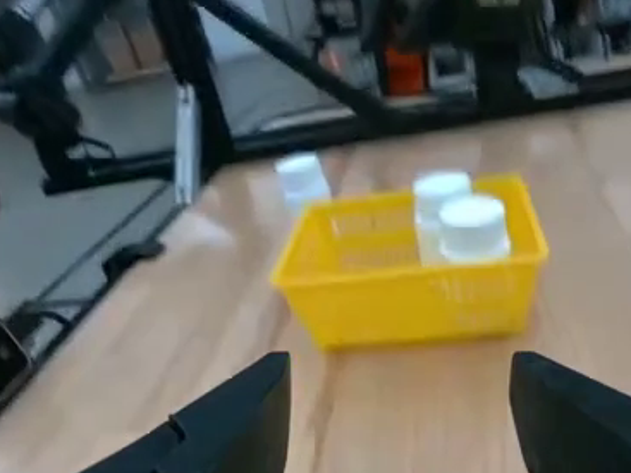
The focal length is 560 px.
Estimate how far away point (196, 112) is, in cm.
68.5
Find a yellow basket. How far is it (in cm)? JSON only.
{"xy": [367, 298], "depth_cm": 31.9}
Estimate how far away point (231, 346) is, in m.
0.381
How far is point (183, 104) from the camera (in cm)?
67.6
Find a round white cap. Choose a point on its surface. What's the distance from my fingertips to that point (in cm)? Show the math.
Where the fingertips would meet: pixel (399, 373), depth: about 10.9 cm
Round white cap: pixel (439, 186), depth: about 34.6 cm
Ahead = object depth - fingertip depth = 34.6 - 10.9 = 23.7 cm
Right of the fingertips: about 4.8 cm
Down from the fingertips: about -7.5 cm
Total distance = sqrt(ahead^2 + right^2 + down^2) = sqrt(23.7^2 + 4.8^2 + (-7.5)^2) = 25.3 cm
